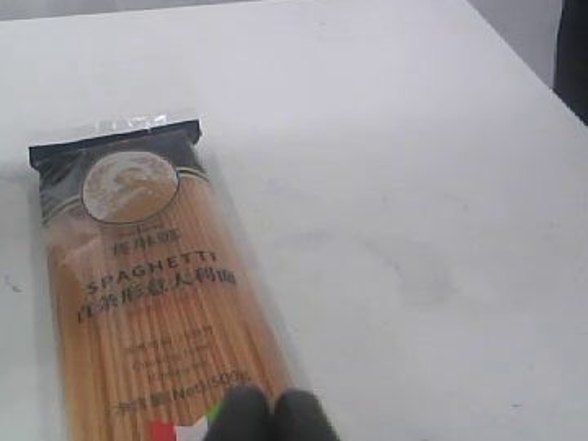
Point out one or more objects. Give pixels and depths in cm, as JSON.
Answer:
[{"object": "spaghetti packet", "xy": [152, 320], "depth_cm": 33.3}, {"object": "tabletop", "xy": [438, 204], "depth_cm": 44.7}]

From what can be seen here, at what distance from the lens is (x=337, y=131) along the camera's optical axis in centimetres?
51.8

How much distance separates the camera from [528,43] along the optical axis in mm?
870

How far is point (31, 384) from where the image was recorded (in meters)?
0.34

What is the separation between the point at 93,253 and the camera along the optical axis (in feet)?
1.23

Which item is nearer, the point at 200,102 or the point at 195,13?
the point at 200,102

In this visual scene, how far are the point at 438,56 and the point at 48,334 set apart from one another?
366 millimetres

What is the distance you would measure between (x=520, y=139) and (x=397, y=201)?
103mm

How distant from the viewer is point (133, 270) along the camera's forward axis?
36.1cm

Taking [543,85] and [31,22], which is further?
[31,22]

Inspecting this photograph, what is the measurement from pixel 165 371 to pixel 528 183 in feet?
0.82

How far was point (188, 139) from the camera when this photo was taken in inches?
18.60

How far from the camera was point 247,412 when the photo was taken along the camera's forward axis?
10.6cm

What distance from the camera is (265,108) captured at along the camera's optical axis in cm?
54.6

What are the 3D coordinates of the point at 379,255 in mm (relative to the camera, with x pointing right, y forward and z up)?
(44, 412, -18)

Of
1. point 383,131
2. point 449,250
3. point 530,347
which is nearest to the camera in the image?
point 530,347

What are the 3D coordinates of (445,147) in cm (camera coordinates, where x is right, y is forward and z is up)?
(9.3, 49.7, 4.5)

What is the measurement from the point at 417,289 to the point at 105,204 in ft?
0.53
